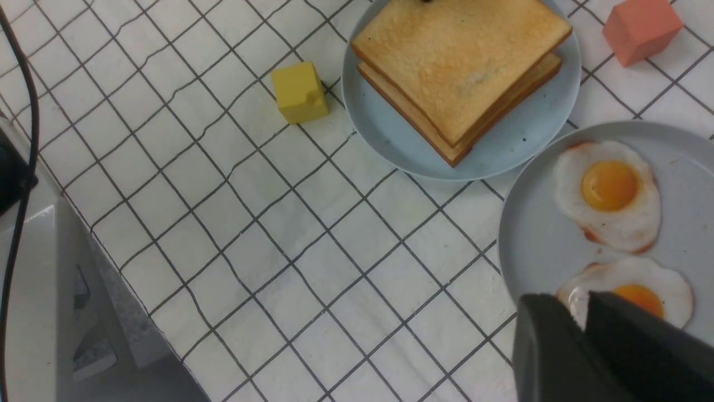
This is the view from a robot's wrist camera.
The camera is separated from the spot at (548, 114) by 0.399 m.
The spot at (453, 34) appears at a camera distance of 0.384 m.
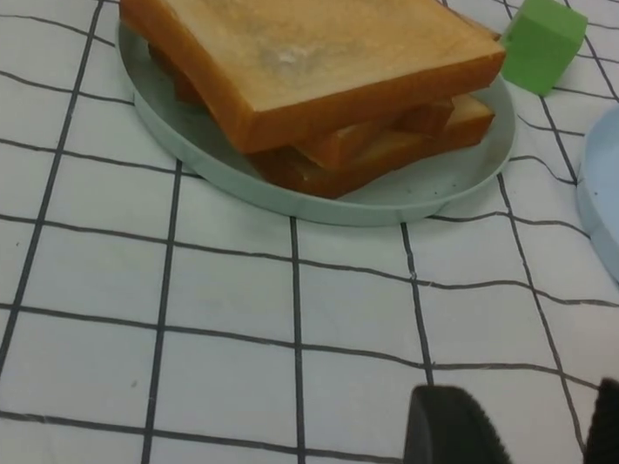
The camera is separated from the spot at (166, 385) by 0.248 m.
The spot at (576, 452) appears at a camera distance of 0.275 m.
